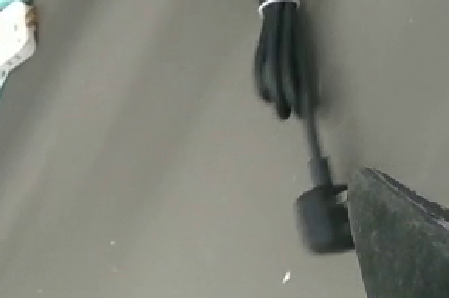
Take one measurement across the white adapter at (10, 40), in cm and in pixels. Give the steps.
Actual size ≈ 7.2 cm
Endpoints: (10, 3), (10, 70)
Size in the image = 70 - 3 = 67 px
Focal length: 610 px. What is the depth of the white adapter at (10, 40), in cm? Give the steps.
Depth = focal length * actual size / size in the image = 610 * 7.2 / 67 = 65.6 cm
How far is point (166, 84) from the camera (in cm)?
47.4
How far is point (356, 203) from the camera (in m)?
0.14
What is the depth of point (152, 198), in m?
0.45
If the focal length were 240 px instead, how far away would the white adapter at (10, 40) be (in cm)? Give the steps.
Depth = focal length * actual size / size in the image = 240 * 7.2 / 67 = 25.8 cm
